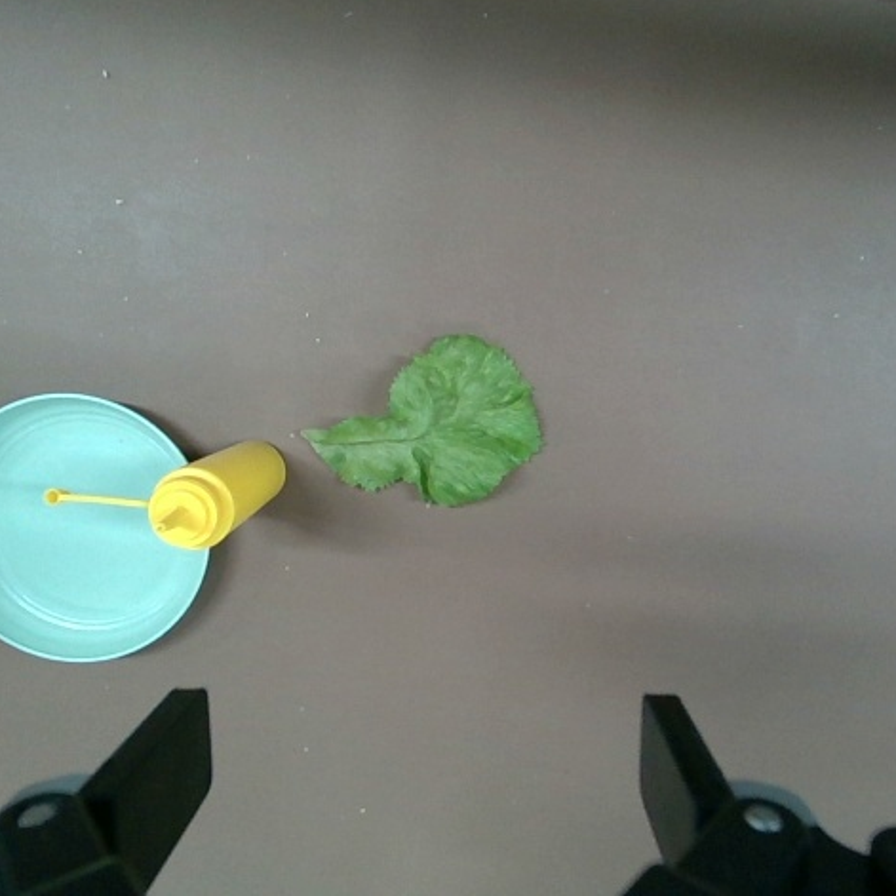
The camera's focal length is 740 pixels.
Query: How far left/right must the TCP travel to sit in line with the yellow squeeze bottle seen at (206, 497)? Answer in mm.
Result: Left: 142 millimetres
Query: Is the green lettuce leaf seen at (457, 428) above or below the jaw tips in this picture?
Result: Above
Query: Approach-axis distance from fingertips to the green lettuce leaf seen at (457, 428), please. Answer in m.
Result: 0.385 metres
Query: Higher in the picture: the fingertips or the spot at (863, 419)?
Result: The spot at (863, 419)
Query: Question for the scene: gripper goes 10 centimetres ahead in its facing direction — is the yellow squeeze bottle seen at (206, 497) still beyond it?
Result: Yes
